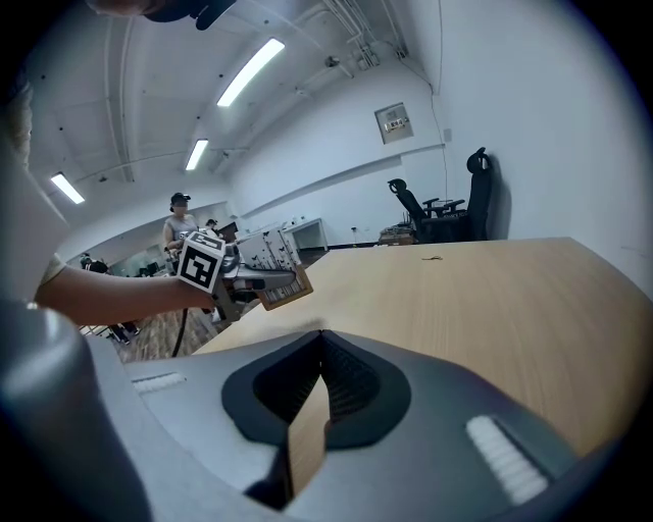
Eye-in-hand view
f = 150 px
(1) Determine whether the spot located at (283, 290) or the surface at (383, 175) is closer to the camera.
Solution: The spot located at (283, 290)
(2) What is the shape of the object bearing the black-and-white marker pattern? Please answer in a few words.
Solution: A cube
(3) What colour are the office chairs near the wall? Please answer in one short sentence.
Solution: The office chairs are black.
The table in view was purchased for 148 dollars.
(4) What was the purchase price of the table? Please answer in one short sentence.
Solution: The table was purchased for 148 dollars.
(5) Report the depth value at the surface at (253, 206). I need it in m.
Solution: 3.86m
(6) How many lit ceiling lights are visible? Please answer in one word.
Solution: Three
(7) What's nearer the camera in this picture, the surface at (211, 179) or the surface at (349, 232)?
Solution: The surface at (349, 232)
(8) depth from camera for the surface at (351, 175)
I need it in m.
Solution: 2.36m
